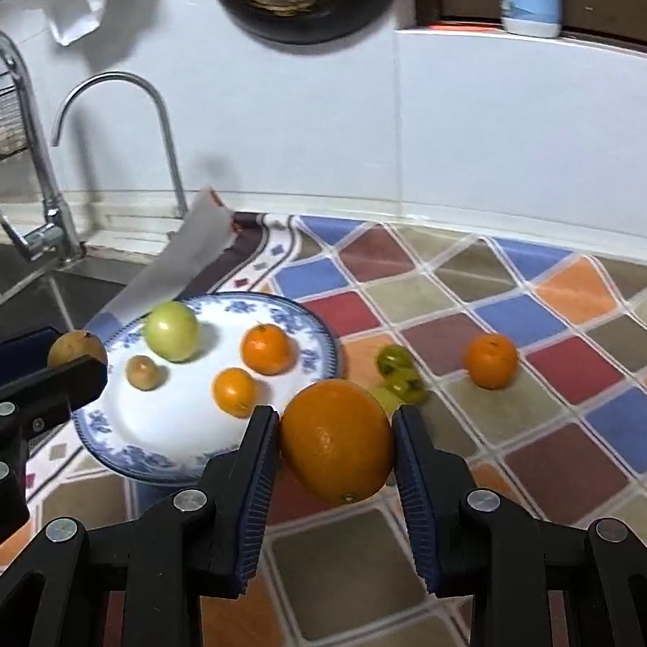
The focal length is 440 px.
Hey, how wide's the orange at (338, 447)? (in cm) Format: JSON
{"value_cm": 2.8}
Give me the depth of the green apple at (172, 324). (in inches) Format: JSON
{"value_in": 13.3}
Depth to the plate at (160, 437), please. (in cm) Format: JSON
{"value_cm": 28.6}
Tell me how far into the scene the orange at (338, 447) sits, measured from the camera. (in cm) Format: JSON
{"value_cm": 10.5}
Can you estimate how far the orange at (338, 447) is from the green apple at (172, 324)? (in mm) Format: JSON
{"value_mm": 270}
